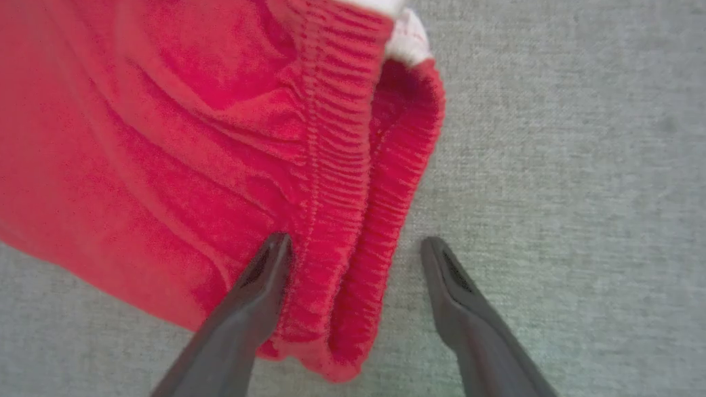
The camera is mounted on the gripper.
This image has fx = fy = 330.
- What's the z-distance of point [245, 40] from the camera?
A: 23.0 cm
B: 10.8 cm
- B
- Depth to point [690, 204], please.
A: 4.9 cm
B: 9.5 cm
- B
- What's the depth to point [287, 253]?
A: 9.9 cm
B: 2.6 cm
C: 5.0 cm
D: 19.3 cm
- A
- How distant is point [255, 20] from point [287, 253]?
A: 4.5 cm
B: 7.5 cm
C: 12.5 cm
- B
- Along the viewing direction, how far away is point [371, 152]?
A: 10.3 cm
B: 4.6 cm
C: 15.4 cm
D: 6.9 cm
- A
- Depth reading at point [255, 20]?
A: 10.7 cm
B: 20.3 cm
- A
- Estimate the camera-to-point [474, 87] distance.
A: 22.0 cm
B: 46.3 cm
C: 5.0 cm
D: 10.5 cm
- D
